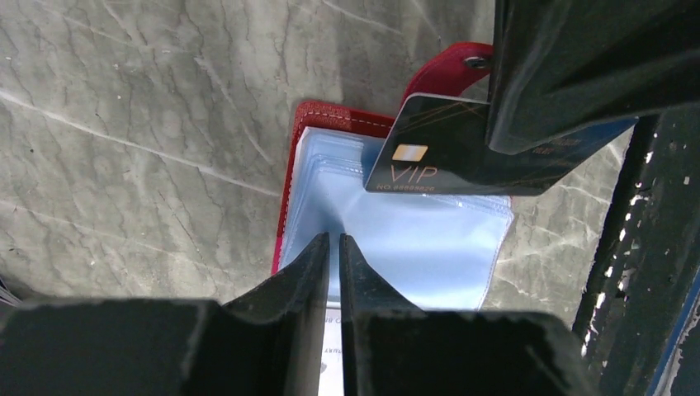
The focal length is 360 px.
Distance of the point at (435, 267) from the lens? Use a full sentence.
The point at (435, 267) sits 16.4 cm from the camera.

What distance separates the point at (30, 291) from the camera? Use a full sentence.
The camera sees the point at (30, 291) at a depth of 14.6 cm.

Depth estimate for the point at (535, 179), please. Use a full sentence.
In camera coordinates, the point at (535, 179) has a depth of 13.9 cm.

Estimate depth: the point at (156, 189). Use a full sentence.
Along the camera's viewing axis, the point at (156, 189) is 14.1 cm out.

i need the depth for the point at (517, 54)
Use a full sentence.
The z-distance from the camera to the point at (517, 54) is 7.6 cm.

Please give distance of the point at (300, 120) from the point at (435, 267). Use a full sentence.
Going straight from the point at (300, 120) to the point at (435, 267) covers 8.9 cm.

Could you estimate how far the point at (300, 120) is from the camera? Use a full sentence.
As far as I can tell, the point at (300, 120) is 14.0 cm from the camera.

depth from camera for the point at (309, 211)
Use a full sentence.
The point at (309, 211) lies at roughly 14.6 cm from the camera.

